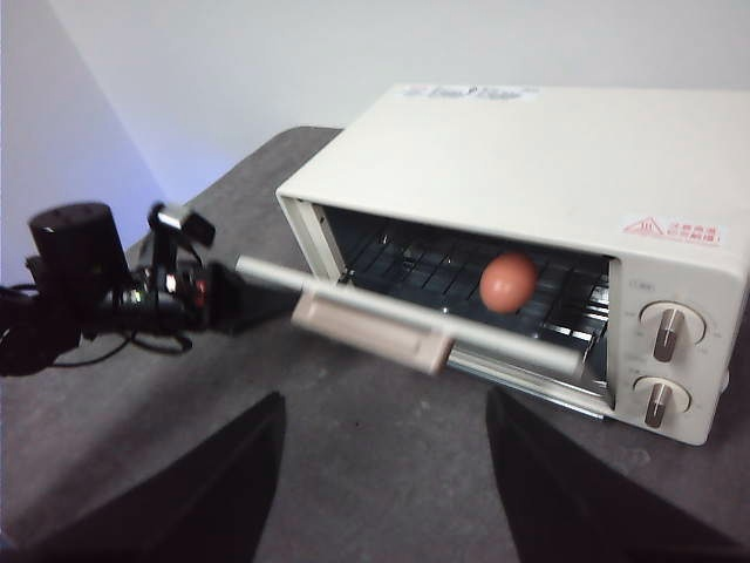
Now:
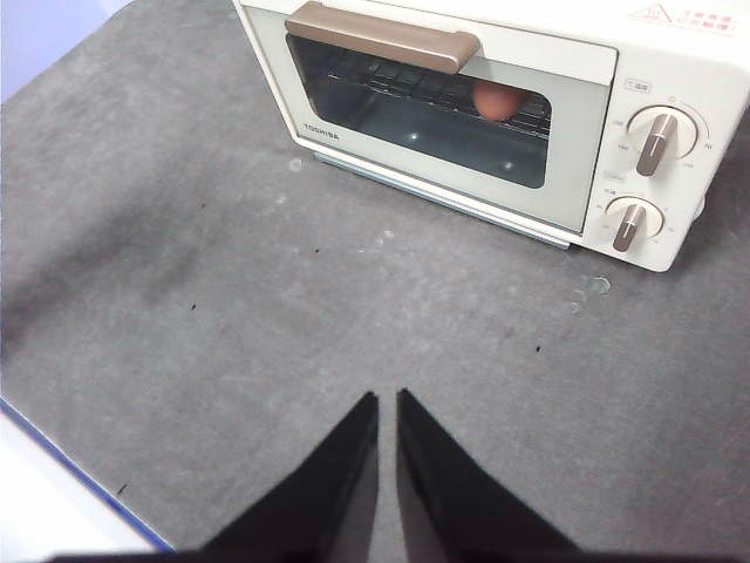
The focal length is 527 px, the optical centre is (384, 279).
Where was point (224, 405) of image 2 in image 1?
out of view
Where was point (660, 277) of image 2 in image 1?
[698, 449]
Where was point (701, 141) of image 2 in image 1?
[710, 331]
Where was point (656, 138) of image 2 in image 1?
[666, 332]
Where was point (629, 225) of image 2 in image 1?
[657, 405]
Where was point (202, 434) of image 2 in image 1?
out of view
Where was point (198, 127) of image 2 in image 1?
hidden
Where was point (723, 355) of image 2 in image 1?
out of view
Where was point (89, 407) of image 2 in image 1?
out of view
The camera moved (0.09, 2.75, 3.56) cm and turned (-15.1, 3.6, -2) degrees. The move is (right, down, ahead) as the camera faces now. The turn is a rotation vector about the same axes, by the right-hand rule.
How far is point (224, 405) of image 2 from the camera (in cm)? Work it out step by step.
Same point in image 1: out of view, so can't triangulate
Depth ≈ 42.3 cm
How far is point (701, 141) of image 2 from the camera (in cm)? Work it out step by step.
Same point in image 1: (710, 331)
Lens distortion: small
With the camera's turn undone = (710, 331) rotated by (15.1, -3.6, 2) degrees = (668, 202)
Shift in y = 202 - 141 = 61 px
Pixels from centre = 202 - 279 = -77 px
Depth = (focal length · move down - pixels from centre · move ahead) / shift = (527 · 2.75 - (-77) · 3.56) / 61 = (1449.25 - (-274.12)) / 61 = 1723.37 / 61 = 28.3 cm
